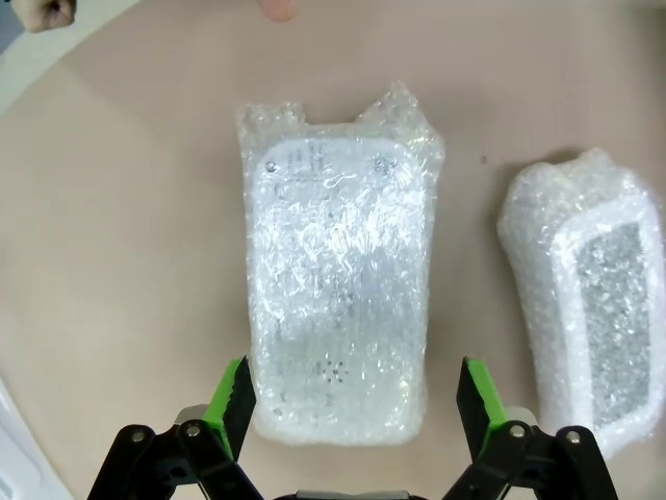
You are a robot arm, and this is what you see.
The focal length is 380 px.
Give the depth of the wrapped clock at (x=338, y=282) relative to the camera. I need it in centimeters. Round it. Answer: Approximately 15cm.
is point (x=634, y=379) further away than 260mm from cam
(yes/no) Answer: no
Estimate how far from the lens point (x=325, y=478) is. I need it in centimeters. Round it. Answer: Roughly 24cm.
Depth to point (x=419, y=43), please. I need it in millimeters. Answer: Looks like 177mm.
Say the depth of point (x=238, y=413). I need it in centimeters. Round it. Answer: The depth is 12cm.
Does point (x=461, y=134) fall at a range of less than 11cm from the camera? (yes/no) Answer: no
